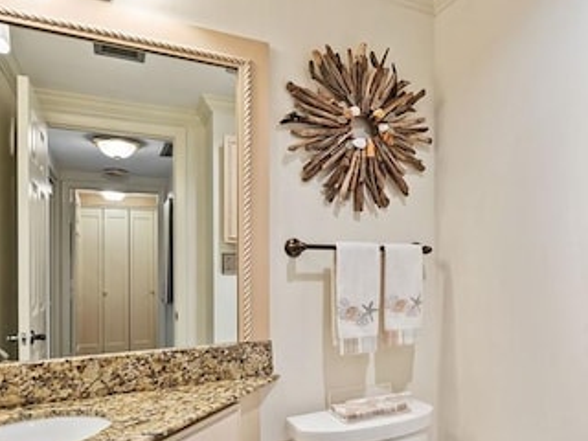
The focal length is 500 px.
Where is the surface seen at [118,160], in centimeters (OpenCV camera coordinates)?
(-49, -16, 158)

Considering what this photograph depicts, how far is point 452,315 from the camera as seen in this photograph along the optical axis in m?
1.72

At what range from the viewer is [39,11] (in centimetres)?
149

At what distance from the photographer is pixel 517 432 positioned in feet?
4.52

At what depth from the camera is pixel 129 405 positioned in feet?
4.27

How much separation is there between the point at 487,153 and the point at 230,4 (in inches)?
36.8

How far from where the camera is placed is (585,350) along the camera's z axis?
118cm

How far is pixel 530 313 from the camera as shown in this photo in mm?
1373

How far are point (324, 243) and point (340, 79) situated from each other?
1.81 feet

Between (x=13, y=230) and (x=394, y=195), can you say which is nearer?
(x=13, y=230)

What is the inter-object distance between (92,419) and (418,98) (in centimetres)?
143

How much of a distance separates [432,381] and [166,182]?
1.15m

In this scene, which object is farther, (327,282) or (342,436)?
(327,282)

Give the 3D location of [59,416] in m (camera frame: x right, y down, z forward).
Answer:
(-0.56, 0.49, 1.28)

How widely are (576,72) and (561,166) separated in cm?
25

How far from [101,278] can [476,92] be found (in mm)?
1319

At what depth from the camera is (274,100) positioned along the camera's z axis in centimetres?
168

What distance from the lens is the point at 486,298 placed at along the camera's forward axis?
5.11 ft

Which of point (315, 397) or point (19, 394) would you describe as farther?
point (315, 397)

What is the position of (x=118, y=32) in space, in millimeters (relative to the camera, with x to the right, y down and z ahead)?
(-463, -509, 1546)

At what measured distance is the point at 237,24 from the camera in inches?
66.0
